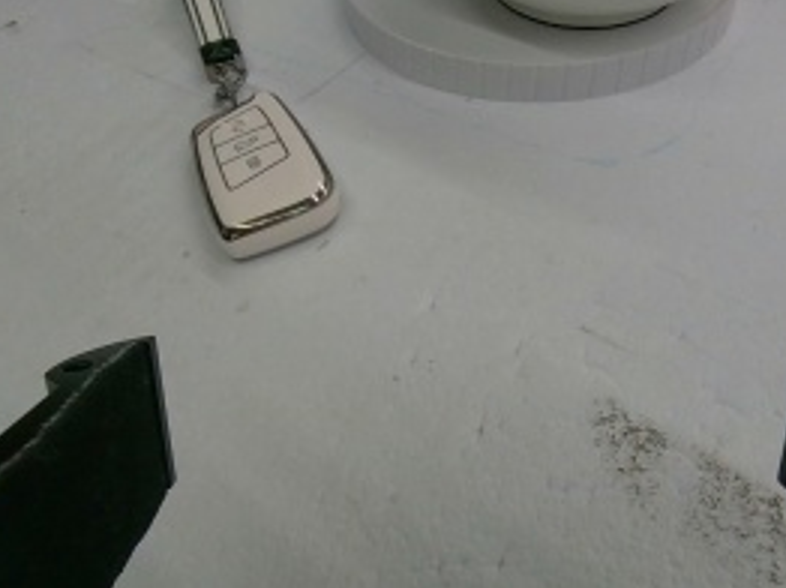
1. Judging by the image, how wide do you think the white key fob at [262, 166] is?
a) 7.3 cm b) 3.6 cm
b
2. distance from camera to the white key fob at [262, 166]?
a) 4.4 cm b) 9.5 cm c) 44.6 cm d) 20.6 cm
d
